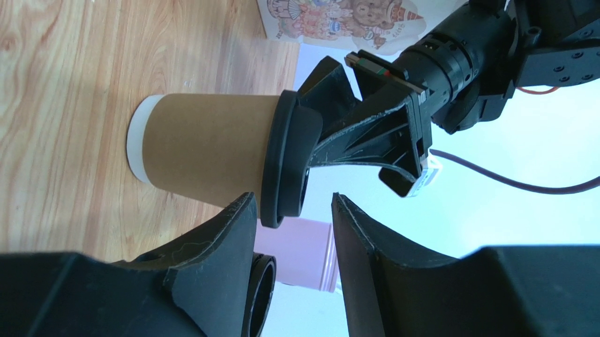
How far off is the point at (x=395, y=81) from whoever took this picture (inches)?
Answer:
Along the camera's viewing axis, the point at (x=395, y=81) is 8.2 inches out.
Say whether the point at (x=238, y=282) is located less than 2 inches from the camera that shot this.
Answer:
No.
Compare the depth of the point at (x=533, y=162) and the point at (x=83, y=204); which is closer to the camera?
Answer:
In the depth comparison of the point at (x=533, y=162) and the point at (x=83, y=204), the closer one is the point at (x=83, y=204).
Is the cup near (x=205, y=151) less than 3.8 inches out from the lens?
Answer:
No.
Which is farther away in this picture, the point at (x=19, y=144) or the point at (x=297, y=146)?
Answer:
Seen from the camera, of the point at (x=19, y=144) and the point at (x=297, y=146) the further one is the point at (x=297, y=146).
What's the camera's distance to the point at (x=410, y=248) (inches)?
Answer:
The point at (x=410, y=248) has a depth from the camera of 3.2 inches.
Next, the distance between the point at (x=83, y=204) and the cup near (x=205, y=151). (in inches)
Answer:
The distance of the point at (x=83, y=204) from the cup near (x=205, y=151) is about 2.6 inches.
